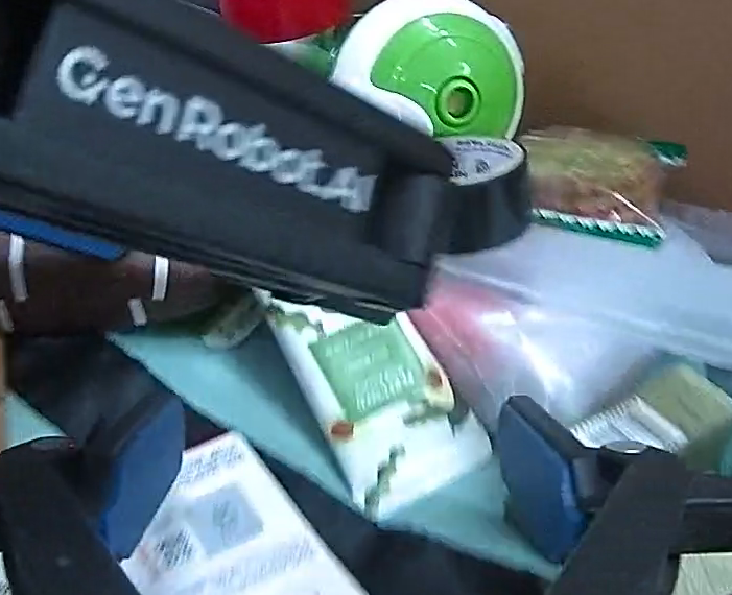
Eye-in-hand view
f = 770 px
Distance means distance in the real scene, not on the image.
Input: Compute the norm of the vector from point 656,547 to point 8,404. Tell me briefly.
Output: I get 16.8 centimetres.
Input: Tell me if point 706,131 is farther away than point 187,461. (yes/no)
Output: yes
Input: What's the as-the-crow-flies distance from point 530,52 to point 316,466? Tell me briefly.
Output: Straight line: 18.7 centimetres.
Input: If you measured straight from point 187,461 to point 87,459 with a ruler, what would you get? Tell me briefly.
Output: The distance is about 8.3 centimetres.
